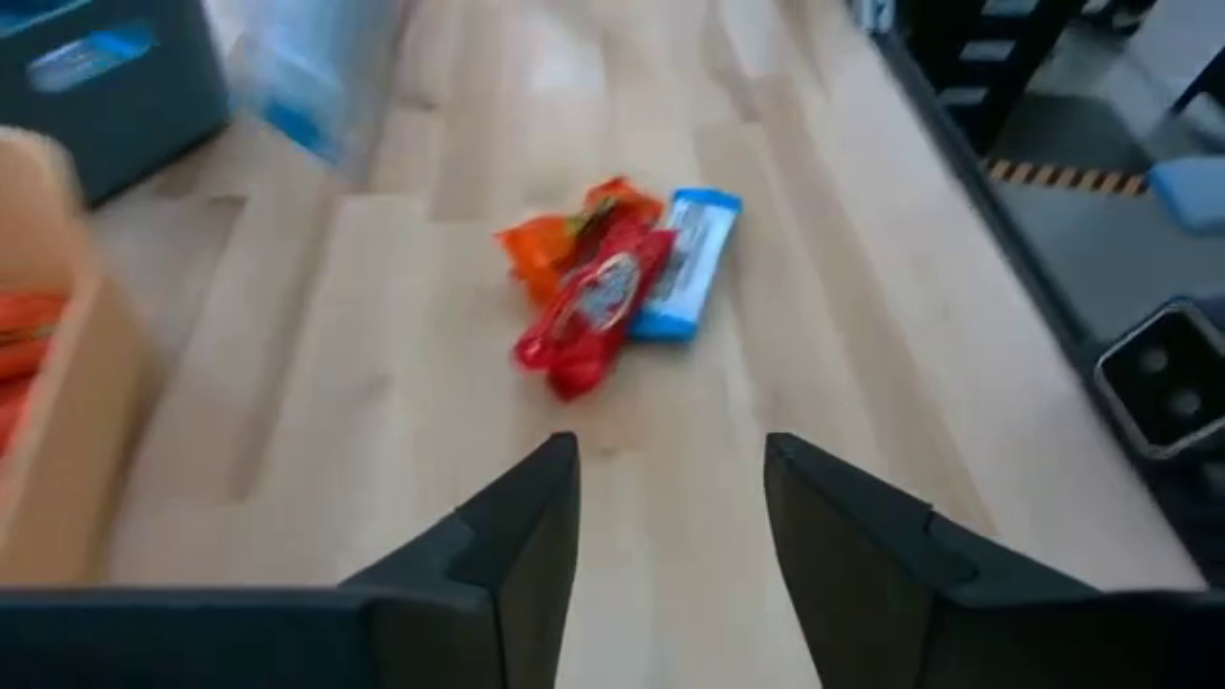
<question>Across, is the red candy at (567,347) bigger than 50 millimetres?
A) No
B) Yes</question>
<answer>A</answer>
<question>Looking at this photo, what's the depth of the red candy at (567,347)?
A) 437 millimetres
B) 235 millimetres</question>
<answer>B</answer>
